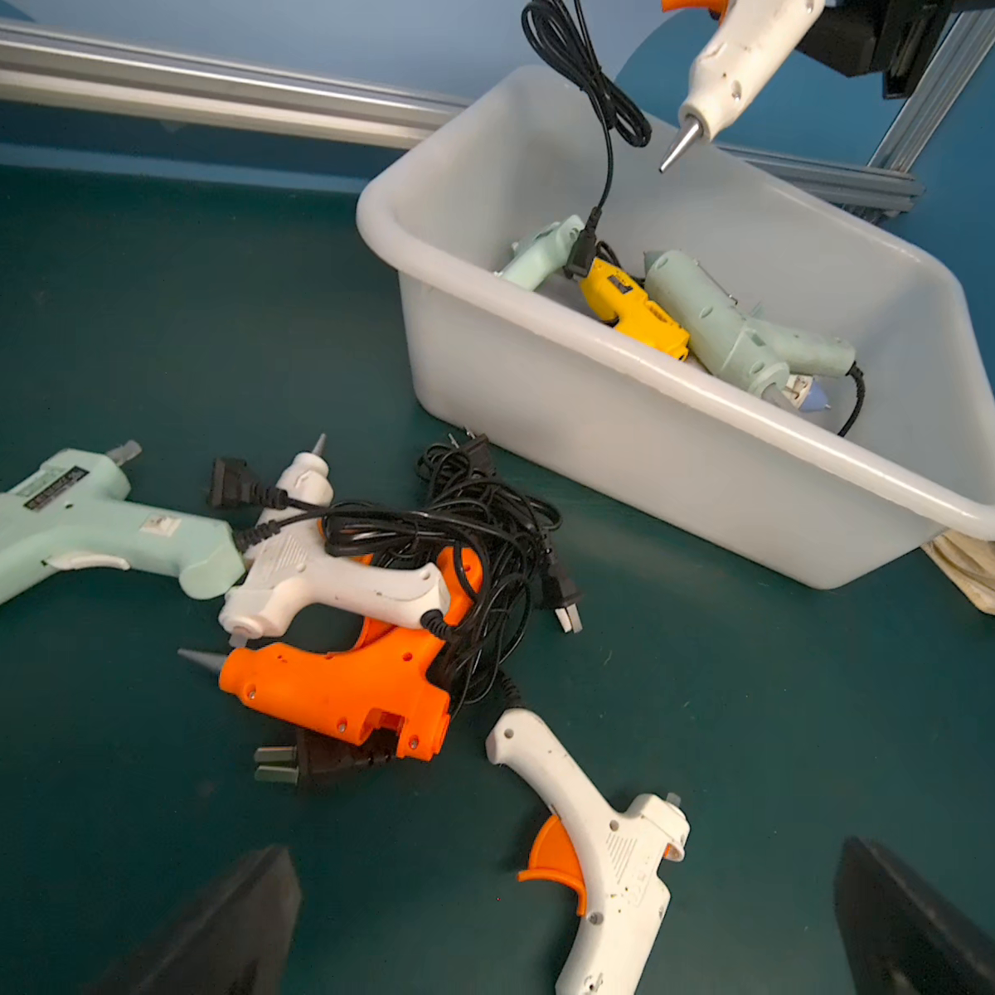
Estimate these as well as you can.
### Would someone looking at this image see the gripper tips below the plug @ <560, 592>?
Yes.

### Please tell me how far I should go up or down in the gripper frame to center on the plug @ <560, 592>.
Down by 2.9 inches.

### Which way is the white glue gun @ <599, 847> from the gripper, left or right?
Right.

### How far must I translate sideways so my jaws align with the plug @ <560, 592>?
Left by 0.2 inches.

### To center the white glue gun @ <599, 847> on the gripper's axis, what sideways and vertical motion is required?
Right by 0.5 inches, then down by 5.3 inches.

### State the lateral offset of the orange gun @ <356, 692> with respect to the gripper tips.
Left by 3.6 inches.

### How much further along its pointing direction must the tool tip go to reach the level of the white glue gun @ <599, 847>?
3.9 inches.

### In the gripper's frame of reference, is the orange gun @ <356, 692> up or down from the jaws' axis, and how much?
Down by 3.0 inches.

